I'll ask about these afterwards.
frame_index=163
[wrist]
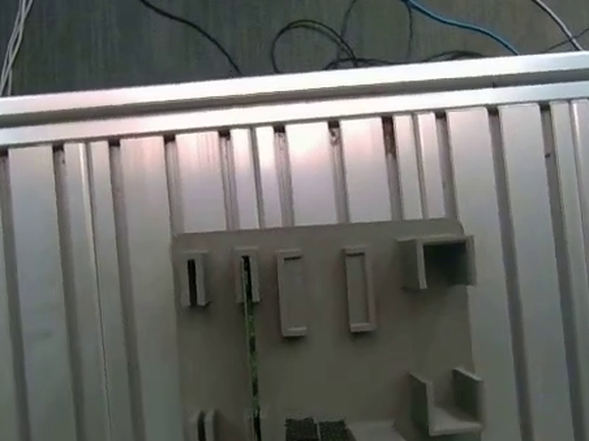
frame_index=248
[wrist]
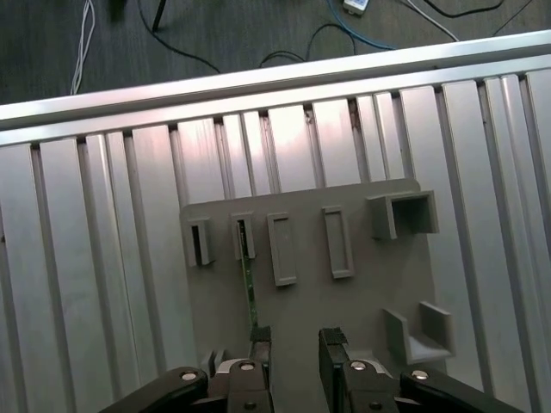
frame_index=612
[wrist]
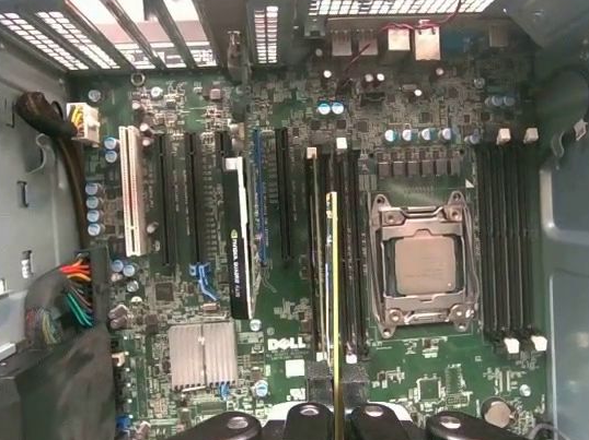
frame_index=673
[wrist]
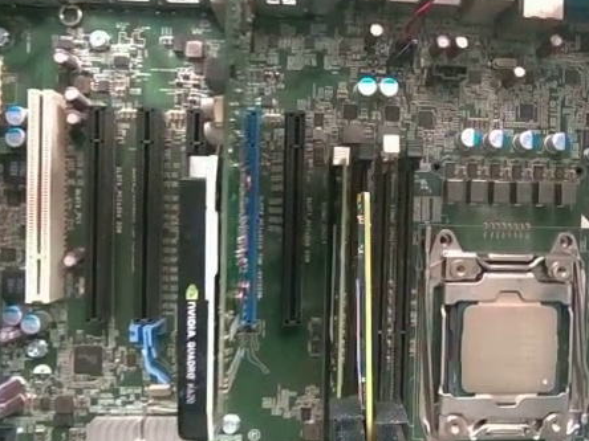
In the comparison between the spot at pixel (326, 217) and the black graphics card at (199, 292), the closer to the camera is the black graphics card at (199, 292).
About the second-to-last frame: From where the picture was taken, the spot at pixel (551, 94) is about 29.2 cm away.
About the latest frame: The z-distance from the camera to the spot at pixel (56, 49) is 21.7 cm.
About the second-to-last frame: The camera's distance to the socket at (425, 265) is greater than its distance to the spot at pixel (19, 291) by 7.2 cm.
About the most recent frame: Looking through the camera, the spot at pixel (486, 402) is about 22.5 cm away.
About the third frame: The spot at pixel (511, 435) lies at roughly 10.3 cm from the camera.
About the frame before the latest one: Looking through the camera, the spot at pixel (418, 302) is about 30.4 cm away.
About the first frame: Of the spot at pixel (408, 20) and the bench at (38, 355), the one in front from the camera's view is the bench at (38, 355).
